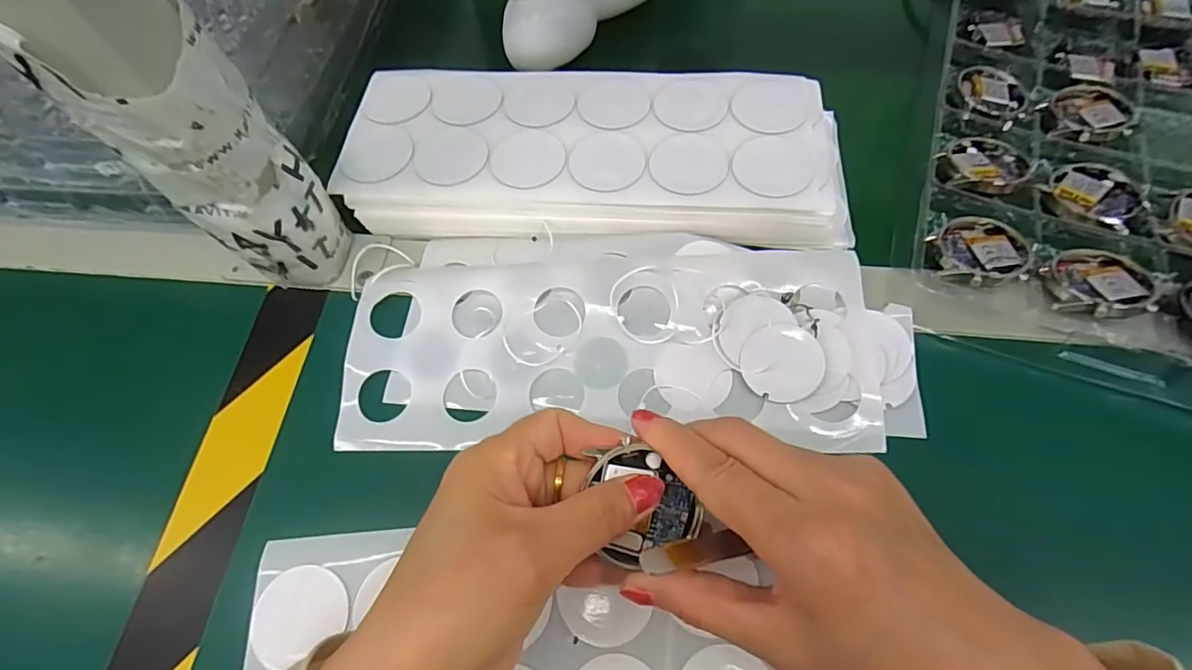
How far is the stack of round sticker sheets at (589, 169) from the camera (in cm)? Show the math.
Edge pixels: (340, 150), (840, 166)
Physical size ≈ 30.4 cm
Apparent size = sqrt((840 - 340)^2 + (166 - 150)^2) = 500 px
Focal length ≈ 540 px
Depth = focal length * physical size / apparent size = 540 * 30.4 / 500 = 32.8 cm
